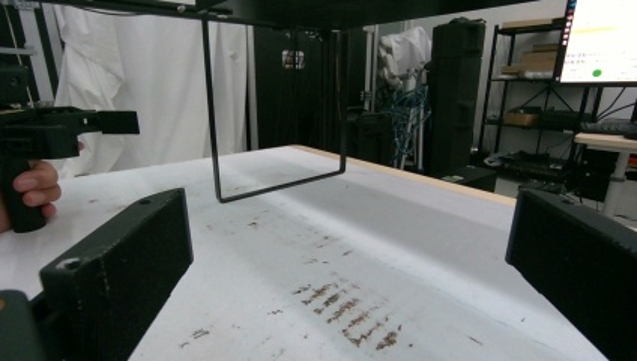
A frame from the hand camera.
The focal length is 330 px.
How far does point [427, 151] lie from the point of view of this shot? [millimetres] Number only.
2461
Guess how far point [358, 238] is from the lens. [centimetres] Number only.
29
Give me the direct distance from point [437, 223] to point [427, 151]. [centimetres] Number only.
227
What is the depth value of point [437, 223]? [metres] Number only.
0.32
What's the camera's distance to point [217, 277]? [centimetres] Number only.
23
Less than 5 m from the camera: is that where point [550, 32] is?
yes
